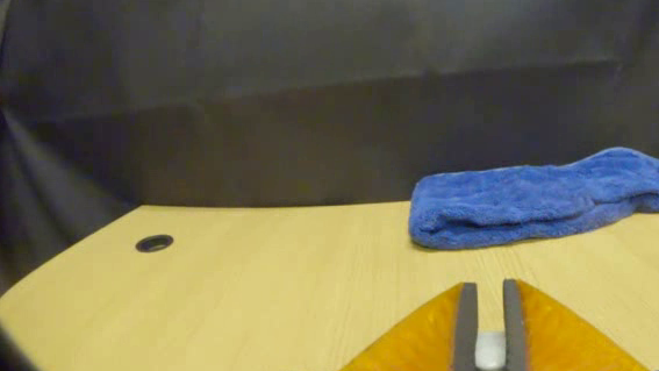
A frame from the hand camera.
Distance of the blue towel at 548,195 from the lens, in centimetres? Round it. Looks like 37 centimetres.
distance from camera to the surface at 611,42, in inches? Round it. 15 inches from the camera.
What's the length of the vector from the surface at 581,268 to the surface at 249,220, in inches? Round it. Best guess: 17 inches.
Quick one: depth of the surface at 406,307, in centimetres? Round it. Looks like 29 centimetres.
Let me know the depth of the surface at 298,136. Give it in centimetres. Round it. 52 centimetres, roughly.
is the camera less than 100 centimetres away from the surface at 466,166 Yes
